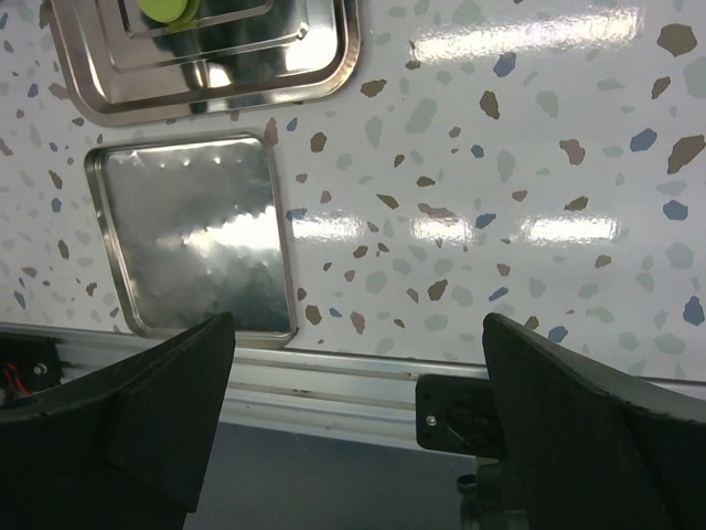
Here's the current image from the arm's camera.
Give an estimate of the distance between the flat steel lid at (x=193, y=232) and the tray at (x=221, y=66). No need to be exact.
It comes to 14 centimetres.
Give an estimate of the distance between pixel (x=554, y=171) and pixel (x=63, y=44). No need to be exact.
It comes to 40 centimetres.
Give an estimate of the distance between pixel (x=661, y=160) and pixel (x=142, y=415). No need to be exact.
It comes to 32 centimetres.
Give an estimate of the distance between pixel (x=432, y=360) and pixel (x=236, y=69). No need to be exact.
It comes to 28 centimetres.
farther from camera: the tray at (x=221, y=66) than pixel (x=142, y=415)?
Yes.
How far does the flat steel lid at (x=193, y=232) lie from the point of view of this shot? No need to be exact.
I'd estimate 39 centimetres.
